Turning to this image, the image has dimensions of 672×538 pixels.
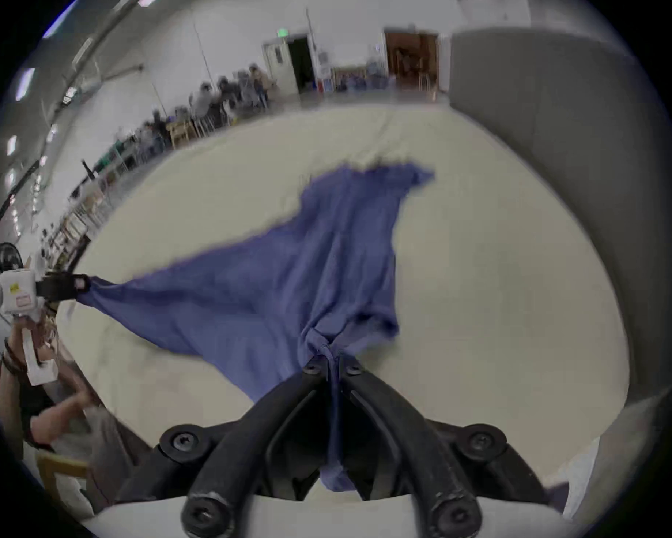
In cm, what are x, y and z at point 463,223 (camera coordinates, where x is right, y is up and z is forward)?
(20.3, 7.2, 28.5)

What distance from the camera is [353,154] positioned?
0.44 meters

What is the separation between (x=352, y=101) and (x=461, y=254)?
12.787ft

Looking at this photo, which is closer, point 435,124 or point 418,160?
point 418,160

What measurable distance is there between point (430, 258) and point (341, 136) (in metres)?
0.46

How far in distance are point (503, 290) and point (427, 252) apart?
0.387ft

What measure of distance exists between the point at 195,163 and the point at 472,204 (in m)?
0.89

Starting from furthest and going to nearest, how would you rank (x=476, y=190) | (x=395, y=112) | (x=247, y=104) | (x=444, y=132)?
(x=247, y=104) > (x=395, y=112) > (x=444, y=132) > (x=476, y=190)

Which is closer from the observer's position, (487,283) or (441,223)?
(487,283)

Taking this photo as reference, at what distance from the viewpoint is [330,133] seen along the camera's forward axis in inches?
21.52

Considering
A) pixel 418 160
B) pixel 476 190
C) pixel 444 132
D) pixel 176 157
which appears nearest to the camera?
pixel 476 190

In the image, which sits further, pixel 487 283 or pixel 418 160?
pixel 418 160

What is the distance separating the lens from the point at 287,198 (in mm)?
369

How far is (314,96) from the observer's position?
352.3 cm

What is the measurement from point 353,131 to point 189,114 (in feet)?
17.72

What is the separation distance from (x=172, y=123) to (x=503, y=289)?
6.16 m

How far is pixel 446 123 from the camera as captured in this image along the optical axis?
562 millimetres

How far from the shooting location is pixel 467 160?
39.6cm

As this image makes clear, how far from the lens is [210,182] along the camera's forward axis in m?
0.47

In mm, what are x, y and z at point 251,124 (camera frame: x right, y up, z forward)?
(-407, 702, 793)

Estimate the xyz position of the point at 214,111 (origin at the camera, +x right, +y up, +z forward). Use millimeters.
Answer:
(-2699, 3503, 3208)

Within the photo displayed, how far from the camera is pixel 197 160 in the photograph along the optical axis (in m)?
0.62

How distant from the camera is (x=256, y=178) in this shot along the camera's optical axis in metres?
0.43
